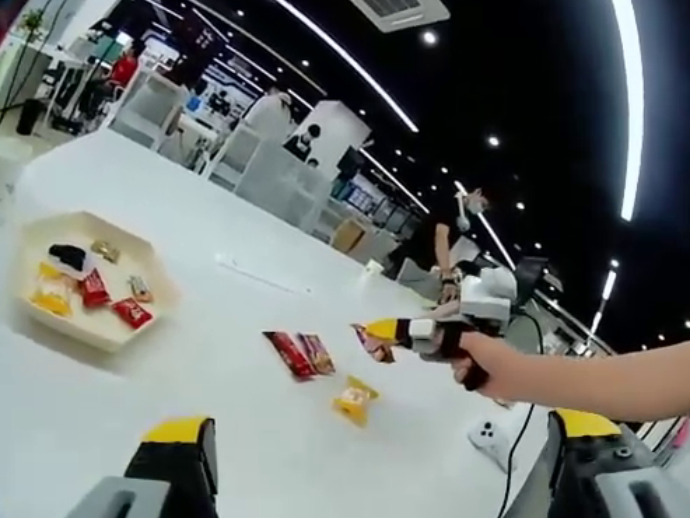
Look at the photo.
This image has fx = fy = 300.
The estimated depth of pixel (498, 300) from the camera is 32.2 centimetres.
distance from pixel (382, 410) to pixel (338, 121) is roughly 578.7 centimetres
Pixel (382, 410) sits 40.7 centimetres from the camera.
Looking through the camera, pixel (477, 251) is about 504.7 centimetres away.
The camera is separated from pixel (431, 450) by 37.2 centimetres.
